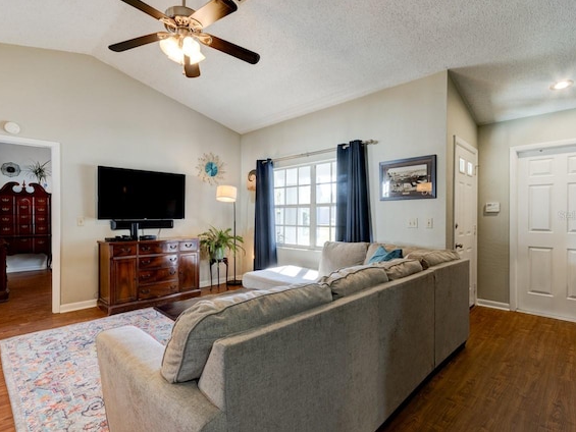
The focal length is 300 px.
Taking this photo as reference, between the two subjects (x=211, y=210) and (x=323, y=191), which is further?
(x=211, y=210)

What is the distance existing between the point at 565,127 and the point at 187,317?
4.40 meters

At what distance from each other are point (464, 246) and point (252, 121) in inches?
136

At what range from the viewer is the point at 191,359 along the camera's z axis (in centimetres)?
95

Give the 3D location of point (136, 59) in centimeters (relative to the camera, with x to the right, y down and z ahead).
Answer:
(-189, -194, 369)

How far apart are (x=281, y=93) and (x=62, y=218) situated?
3.13 meters

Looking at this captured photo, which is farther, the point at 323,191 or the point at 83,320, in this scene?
the point at 323,191

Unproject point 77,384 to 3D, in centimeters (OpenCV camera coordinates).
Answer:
(-147, 118, 208)

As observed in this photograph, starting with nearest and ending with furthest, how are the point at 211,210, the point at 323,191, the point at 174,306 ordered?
the point at 174,306
the point at 323,191
the point at 211,210

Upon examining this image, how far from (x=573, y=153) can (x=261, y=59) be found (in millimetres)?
3588

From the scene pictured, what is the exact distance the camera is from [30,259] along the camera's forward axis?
6.35m

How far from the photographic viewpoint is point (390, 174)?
135 inches

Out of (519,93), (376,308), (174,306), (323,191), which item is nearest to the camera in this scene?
(376,308)

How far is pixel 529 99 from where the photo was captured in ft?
10.8

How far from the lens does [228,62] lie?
3451 millimetres

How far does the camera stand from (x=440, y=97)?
305cm

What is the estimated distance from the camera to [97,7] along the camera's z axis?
287 centimetres

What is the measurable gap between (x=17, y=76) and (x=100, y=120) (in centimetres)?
87

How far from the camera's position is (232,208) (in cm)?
526

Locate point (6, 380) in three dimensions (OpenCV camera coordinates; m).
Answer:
(-2.02, 1.18, 2.12)

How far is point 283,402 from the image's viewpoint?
1.06 metres

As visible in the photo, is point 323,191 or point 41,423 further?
point 323,191

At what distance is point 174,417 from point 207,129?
463cm
